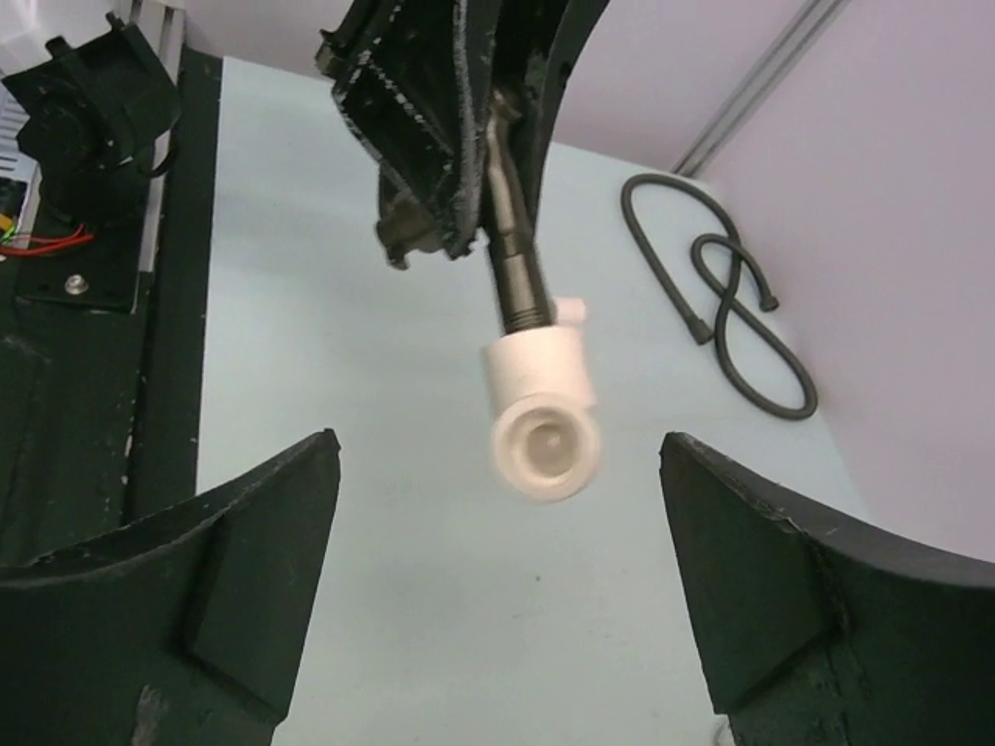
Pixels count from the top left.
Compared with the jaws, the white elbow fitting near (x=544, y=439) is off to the right.
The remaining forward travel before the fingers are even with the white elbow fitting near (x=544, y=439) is 2.9 centimeters.
